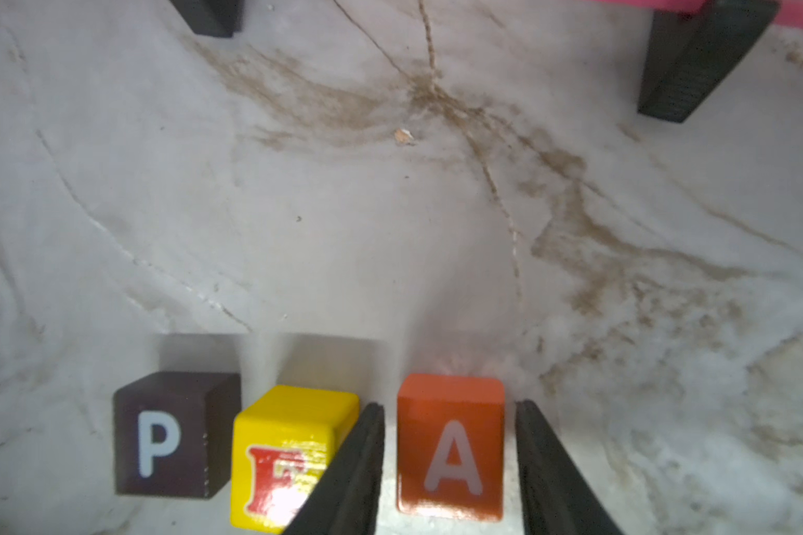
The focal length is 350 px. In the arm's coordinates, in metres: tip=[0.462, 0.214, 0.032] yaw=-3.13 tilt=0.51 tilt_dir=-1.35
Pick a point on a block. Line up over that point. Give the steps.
Block: pixel (451, 444)
Spot straight below the gripper: (453, 422)
Error right in the image: about 0.001 m
Error up in the image: about -0.002 m
Image right, in the arm's axes = (cos(yaw), sin(yaw)) = (cos(-3.13), sin(-3.13)) = (-1.000, -0.012)
Image up, in the arm's axes = (-sin(yaw), cos(yaw)) = (0.012, -1.000)
Move = error right * image right + error up * image up = 0.001 * (-1.000, -0.012) + (-0.002) * (0.012, -1.000) = (-0.001, 0.002) m
Goal = tip + move = (0.462, 0.214) + (-0.001, 0.002) = (0.461, 0.216) m
Length of the move = sqrt((-0.001)^2 + 0.002^2) = 0.002 m
Already lined up (within 0.02 m)? 0.002 < 0.02, so yes
